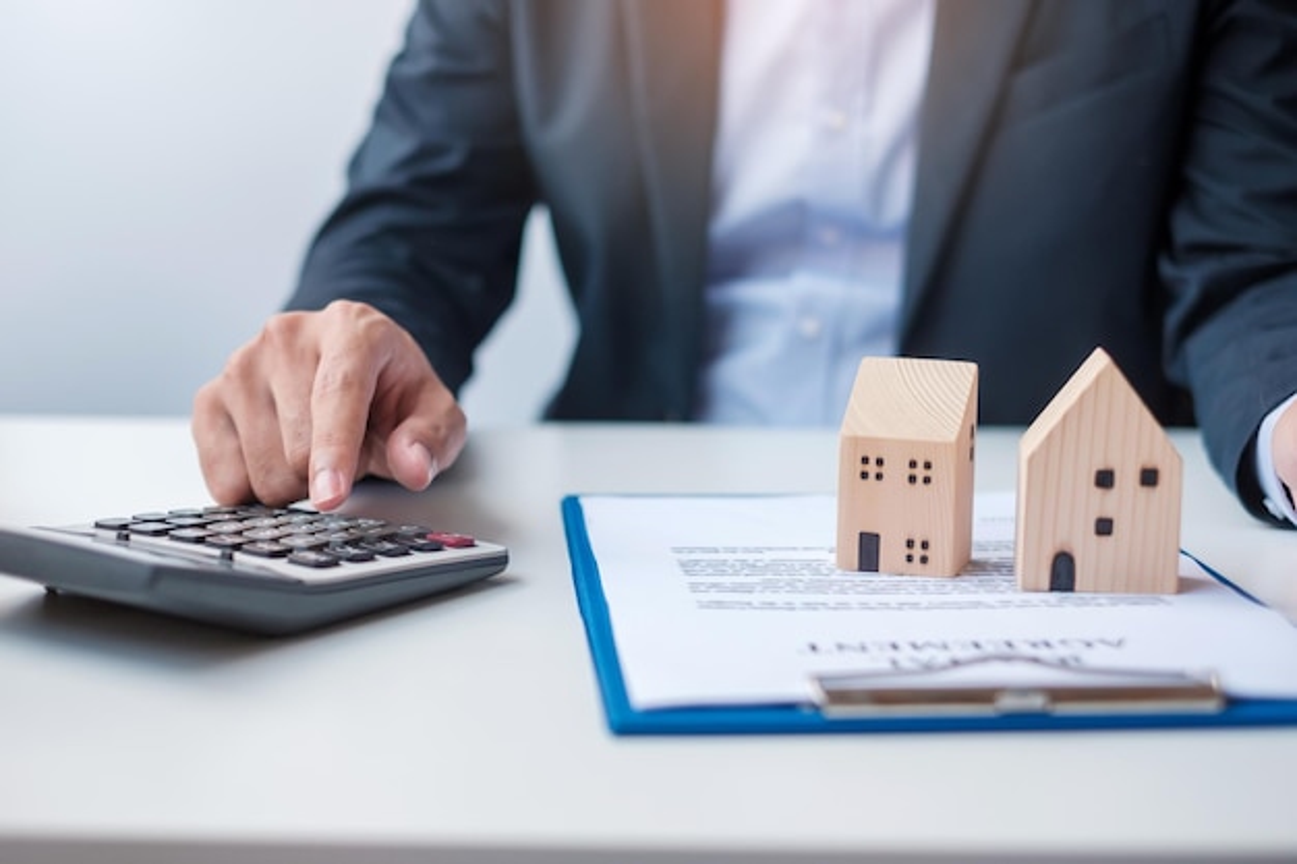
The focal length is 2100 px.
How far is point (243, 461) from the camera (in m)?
0.803
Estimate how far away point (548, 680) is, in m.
0.619
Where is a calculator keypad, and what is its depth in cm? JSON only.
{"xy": [289, 539], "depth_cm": 68.6}
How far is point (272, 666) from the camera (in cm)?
62.5
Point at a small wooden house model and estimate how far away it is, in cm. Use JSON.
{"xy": [1097, 492], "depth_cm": 68.3}
